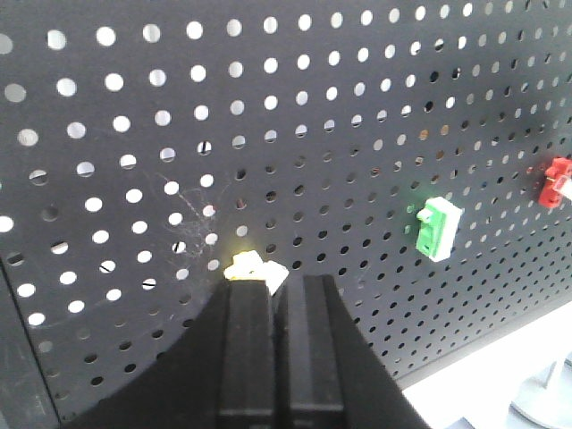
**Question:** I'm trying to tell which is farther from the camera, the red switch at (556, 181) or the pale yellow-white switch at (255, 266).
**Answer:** Checking the red switch at (556, 181) against the pale yellow-white switch at (255, 266), the farther from the camera turns out to be the red switch.

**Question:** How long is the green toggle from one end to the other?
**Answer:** The true length of the green toggle, not its pixel size, is 3.7 centimeters.

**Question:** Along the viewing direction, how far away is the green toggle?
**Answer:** The z-distance from the camera to the green toggle is 25.7 centimeters.

